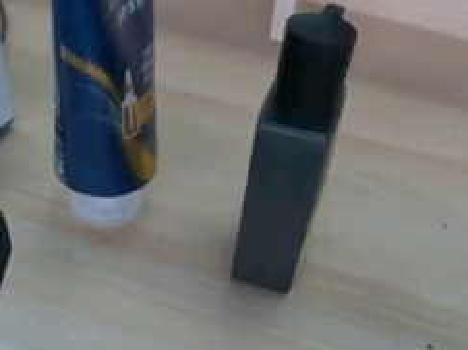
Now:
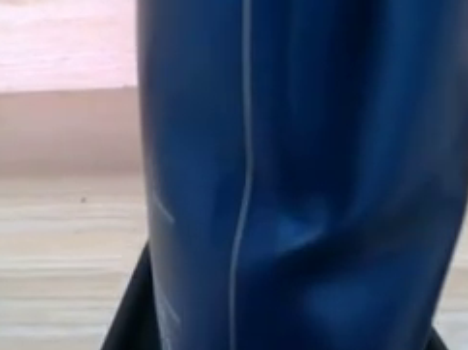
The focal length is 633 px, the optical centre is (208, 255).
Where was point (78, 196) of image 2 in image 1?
hidden
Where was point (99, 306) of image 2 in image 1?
hidden
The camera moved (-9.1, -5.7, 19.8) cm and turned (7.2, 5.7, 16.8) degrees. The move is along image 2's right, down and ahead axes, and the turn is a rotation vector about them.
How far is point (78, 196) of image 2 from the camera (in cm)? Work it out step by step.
Same point in image 1: hidden, so can't triangulate
Depth ~ 36.6 cm
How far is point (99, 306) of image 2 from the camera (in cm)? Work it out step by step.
Same point in image 1: hidden, so can't triangulate
Depth ~ 29.1 cm
